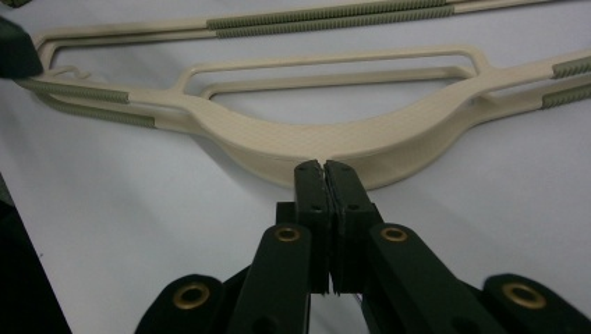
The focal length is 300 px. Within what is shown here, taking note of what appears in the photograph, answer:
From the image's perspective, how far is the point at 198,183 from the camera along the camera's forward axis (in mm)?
153

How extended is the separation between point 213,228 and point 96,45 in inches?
6.79

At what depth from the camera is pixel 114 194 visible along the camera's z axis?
0.514 feet

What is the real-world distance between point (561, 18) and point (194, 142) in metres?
0.21

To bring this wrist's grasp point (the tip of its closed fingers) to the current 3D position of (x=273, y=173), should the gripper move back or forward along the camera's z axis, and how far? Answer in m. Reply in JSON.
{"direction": "forward", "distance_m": 0.020}

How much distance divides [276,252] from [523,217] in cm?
11.5

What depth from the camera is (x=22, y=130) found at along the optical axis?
0.612 feet

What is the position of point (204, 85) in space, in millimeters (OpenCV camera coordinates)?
(-55, -49, 183)

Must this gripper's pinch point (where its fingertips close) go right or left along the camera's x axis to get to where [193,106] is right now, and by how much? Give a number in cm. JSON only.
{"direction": "left", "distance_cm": 5.4}

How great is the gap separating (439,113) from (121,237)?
15.1 cm

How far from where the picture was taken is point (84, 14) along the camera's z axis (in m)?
0.23

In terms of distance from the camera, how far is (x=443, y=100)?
0.12m

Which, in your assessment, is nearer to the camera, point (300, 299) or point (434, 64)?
point (300, 299)

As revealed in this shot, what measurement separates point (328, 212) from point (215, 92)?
12.6 centimetres

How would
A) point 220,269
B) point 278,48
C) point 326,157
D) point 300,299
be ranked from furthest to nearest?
point 278,48
point 220,269
point 326,157
point 300,299

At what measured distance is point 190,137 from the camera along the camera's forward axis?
167mm

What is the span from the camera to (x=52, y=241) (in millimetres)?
149

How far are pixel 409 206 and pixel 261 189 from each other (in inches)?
2.63

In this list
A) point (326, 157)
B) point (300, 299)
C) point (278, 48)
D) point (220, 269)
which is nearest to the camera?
point (300, 299)

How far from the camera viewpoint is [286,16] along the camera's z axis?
196mm

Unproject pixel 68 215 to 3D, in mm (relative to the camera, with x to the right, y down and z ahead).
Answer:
(-116, 25, 155)

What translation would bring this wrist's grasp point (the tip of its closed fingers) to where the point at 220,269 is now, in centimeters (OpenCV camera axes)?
(-4.0, 3.7, 1.6)

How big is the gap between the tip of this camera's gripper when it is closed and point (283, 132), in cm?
2.3

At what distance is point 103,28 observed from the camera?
216 mm

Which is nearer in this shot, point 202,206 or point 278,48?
point 202,206

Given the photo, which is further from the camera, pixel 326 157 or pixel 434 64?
pixel 434 64

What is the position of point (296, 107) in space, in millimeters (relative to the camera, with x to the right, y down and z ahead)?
(1, -32, 166)
